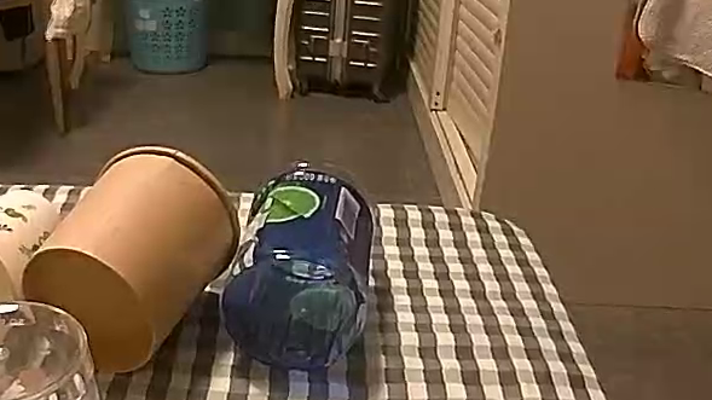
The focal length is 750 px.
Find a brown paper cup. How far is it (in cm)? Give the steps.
Pixel: (155, 230)
Edges: (74, 206), (192, 302)
Span in the image = sqrt((192 - 74)^2 + (302 - 206)^2) = 152 px
Actual span ≈ 7.2 cm
Depth = focal length * actual span / span in the image = 750 * 7.2 / 152 = 35.5 cm
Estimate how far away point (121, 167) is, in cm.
37.7
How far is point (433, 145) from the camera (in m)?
1.868
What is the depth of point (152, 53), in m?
2.497
